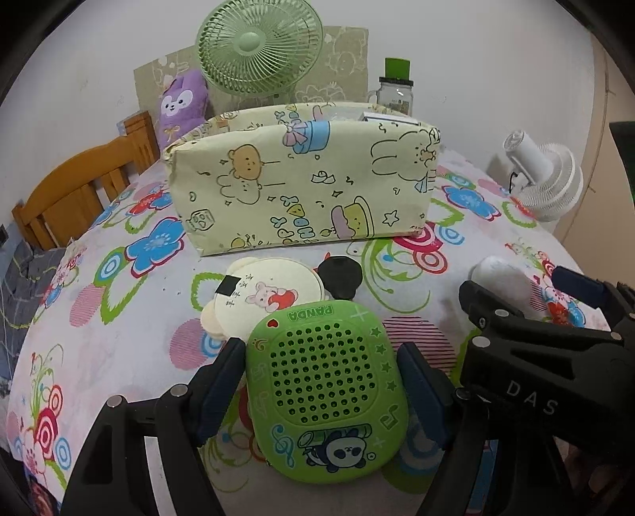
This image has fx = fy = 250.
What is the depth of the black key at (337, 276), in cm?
17.8
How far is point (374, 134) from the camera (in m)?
0.131
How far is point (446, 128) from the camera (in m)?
0.533
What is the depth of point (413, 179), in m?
0.158
